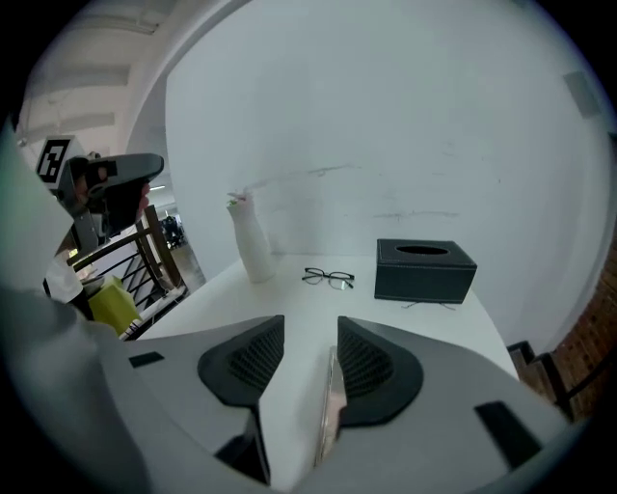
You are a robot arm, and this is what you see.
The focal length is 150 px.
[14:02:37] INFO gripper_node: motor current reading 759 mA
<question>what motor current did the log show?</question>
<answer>759 mA</answer>
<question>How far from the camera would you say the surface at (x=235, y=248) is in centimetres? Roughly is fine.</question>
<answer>67 cm.</answer>
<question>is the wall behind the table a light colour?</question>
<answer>yes, it's a whitish wall with a few scuffs.</answer>
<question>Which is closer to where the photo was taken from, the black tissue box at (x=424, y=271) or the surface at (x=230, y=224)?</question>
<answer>The black tissue box at (x=424, y=271).</answer>
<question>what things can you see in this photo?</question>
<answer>there's a white table with a white bottle, a pair of glasses and a black tissue box on it, plus gripper jaws up front and a railing off to the left.</answer>
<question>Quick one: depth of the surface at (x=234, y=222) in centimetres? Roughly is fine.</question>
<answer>35 cm.</answer>
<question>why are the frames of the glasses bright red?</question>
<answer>they aren't, they're dark</answer>
